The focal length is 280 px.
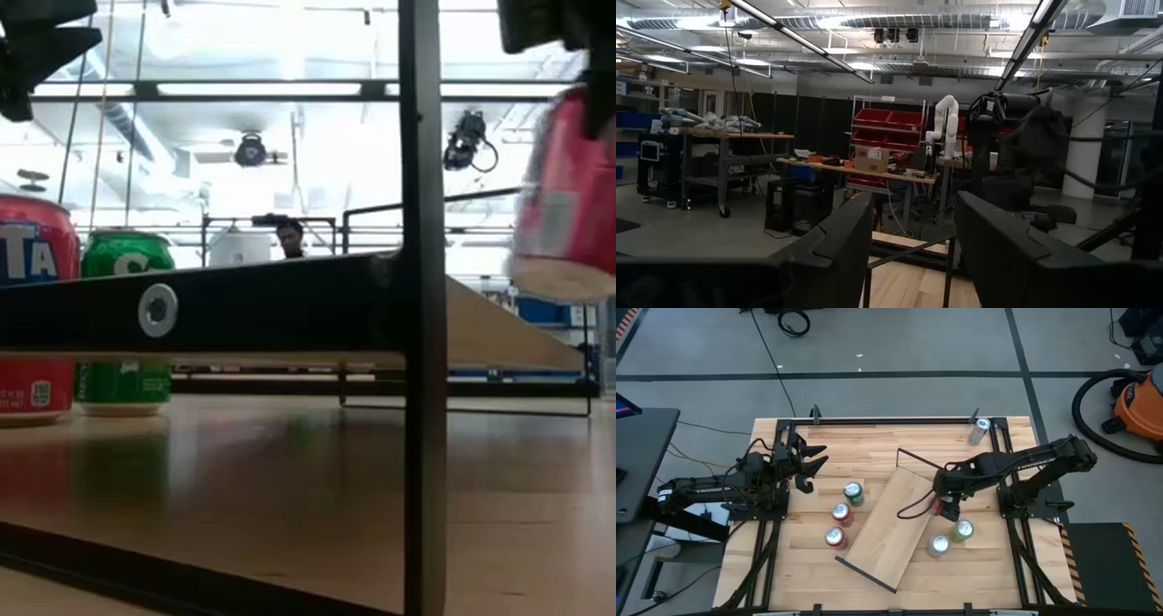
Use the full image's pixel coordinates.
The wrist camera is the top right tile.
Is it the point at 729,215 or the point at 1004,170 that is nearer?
the point at 1004,170

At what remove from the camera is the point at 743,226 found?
312.1 cm

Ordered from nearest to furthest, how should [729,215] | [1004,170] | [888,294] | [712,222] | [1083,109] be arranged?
[1004,170]
[888,294]
[712,222]
[729,215]
[1083,109]

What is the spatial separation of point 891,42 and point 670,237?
3.732m

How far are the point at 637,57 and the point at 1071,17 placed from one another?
663.0 centimetres

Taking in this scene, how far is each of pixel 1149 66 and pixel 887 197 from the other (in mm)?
4140

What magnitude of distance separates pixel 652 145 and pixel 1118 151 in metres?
6.874

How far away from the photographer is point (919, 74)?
5.040 m

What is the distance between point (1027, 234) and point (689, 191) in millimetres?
4367

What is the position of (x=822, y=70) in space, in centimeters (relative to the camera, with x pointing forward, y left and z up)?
(517.7, 129.1, 162.5)

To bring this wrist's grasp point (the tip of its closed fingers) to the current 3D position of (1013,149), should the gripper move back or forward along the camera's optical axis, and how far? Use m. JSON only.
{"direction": "forward", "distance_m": 0.325}

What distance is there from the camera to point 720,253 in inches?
96.71

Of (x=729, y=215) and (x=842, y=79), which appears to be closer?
(x=729, y=215)

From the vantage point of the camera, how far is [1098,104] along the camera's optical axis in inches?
180.85

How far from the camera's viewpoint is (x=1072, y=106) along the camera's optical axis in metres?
4.656

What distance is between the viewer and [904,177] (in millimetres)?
2848

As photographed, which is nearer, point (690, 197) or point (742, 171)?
point (690, 197)

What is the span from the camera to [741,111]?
192.99 inches

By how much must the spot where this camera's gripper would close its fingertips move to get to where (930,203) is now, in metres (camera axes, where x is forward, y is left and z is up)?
(3.384, -0.479, -0.570)

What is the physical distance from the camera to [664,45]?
15.446 feet

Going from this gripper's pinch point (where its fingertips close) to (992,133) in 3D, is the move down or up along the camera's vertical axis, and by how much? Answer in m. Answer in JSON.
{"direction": "up", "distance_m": 0.077}

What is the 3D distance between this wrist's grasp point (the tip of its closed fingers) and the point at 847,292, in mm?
48

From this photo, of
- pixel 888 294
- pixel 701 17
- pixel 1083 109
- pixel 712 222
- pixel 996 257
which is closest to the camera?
pixel 996 257

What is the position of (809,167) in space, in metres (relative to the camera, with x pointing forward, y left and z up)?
(3.118, 0.920, -0.122)

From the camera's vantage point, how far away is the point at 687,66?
16.121 feet

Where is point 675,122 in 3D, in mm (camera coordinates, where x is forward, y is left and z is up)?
(3399, 2680, 418)

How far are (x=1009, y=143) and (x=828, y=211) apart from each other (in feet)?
9.935
